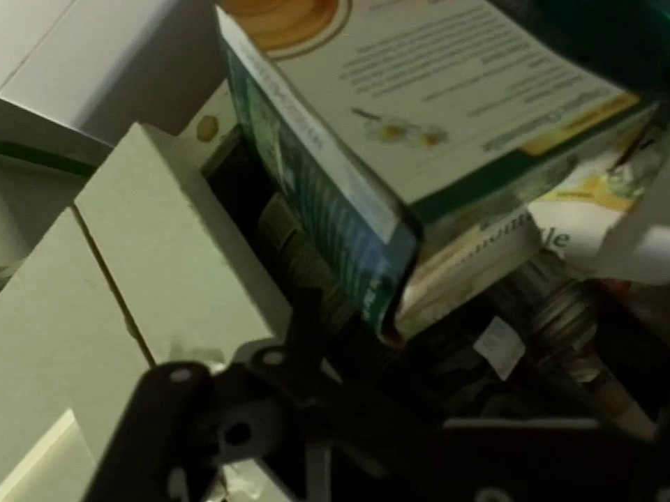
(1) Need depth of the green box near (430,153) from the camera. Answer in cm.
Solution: 12.4 cm
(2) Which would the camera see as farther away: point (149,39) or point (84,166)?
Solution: Point (84,166)
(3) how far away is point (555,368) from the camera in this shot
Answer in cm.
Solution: 21.6 cm
